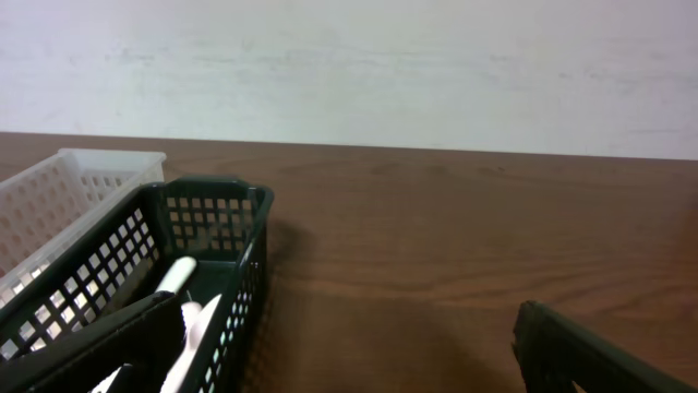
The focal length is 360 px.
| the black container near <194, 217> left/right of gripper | left |
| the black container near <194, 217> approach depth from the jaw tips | 8.9 inches |
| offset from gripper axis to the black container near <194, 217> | left by 5.8 inches, down by 3.5 inches |
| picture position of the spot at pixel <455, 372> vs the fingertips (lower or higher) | lower |
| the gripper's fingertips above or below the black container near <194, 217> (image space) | below |
